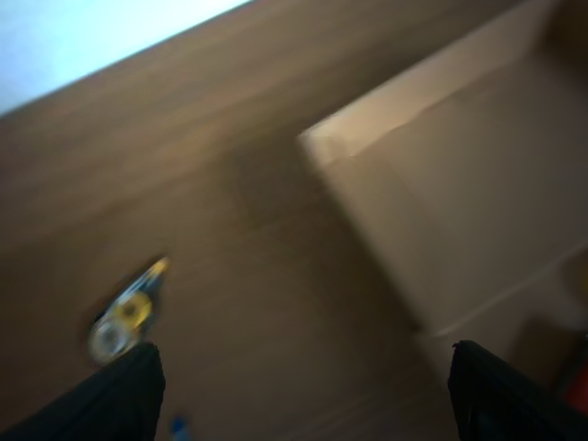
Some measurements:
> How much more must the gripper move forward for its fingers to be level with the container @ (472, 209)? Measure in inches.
5.8
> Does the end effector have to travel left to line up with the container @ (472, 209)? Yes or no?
No.
